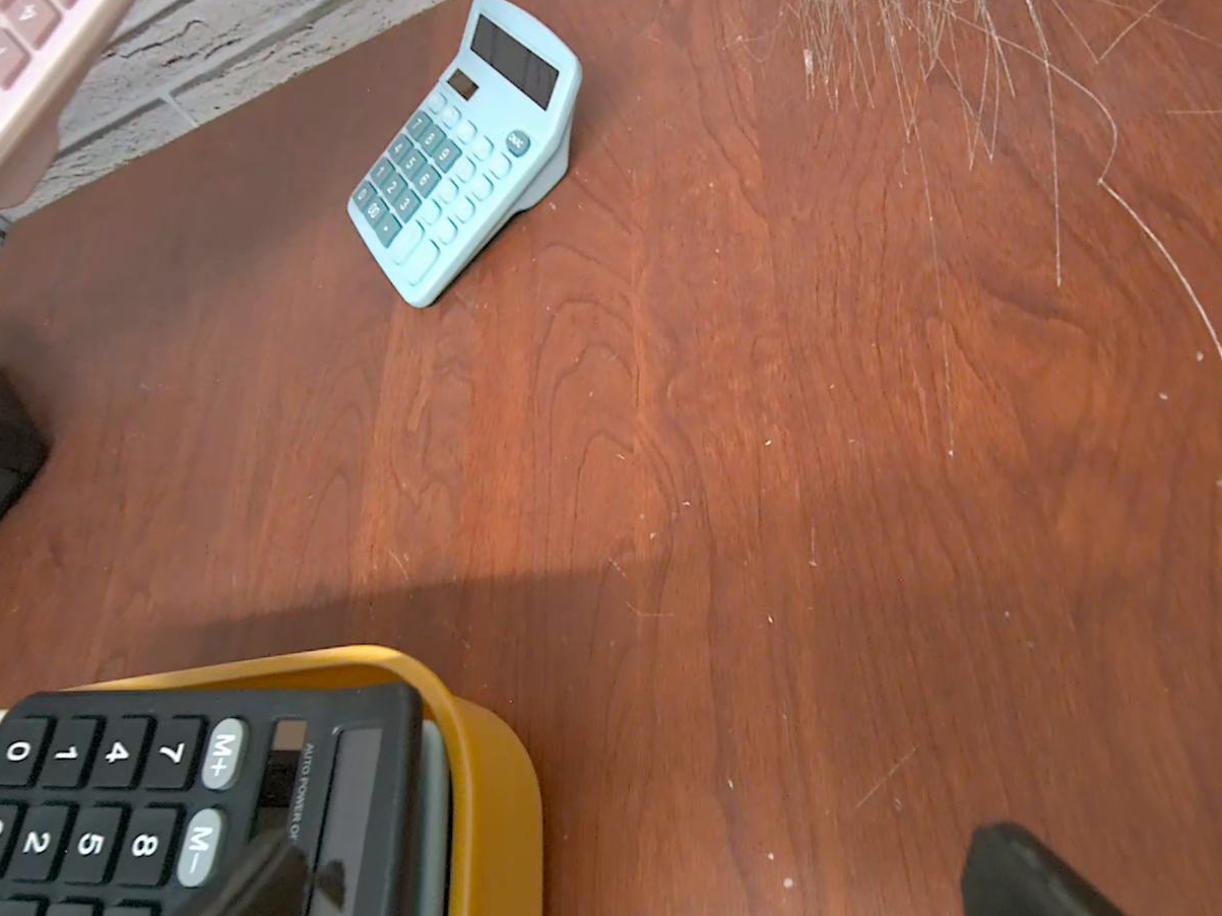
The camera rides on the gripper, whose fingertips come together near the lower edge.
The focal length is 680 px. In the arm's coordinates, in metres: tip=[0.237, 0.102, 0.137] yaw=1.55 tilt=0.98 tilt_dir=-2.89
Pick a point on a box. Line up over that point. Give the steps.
Box: at (491, 831)
Spot straight below the gripper: (807, 861)
Offset right in the image ≈ -0.077 m
Offset up in the image ≈ 0.006 m
Image right, in the arm's axes = (cos(yaw), sin(yaw)) = (cos(1.55), sin(1.55)) = (0.021, 1.000)
Image up, in the arm's axes = (-sin(yaw), cos(yaw)) = (-1.000, 0.021)
Move = offset right × image right + offset up × image up = -0.077 × (0.021, 1.000) + 0.006 × (-1.000, 0.021) = (-0.008, -0.077) m
Goal = tip + move = (0.237, 0.102) + (-0.008, -0.077) = (0.229, 0.025) m
Length of the move = √((-0.008)² + (-0.077)²) = 0.077 m
Already lined up (within 0.02 m)? 0.077 ≥ 0.02, so no
